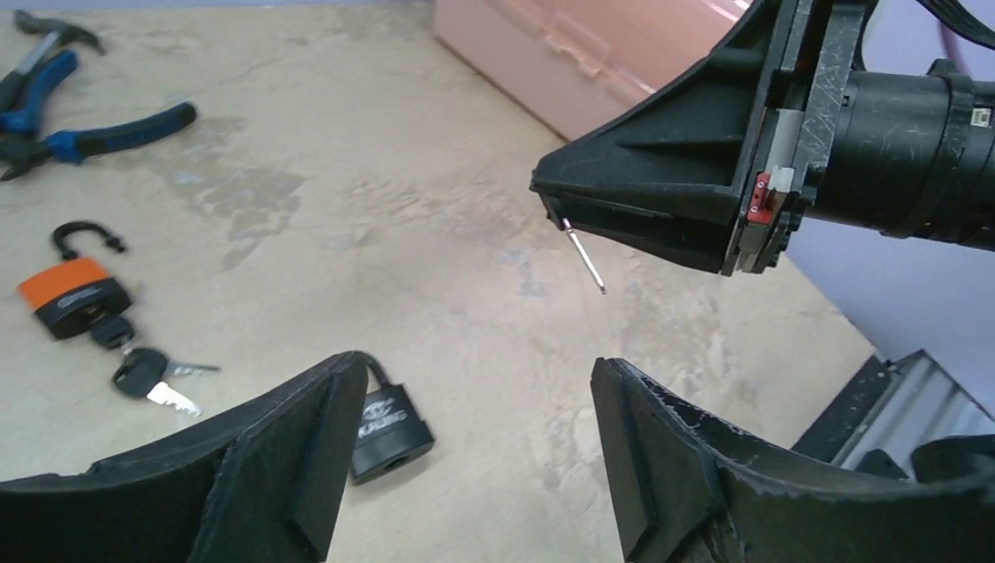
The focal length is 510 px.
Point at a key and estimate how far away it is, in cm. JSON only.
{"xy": [140, 374], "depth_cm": 30.8}
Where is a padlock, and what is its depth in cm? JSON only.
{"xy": [74, 293], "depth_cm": 30.9}
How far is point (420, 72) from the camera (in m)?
0.598
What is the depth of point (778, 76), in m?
0.176
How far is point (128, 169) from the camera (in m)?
0.397
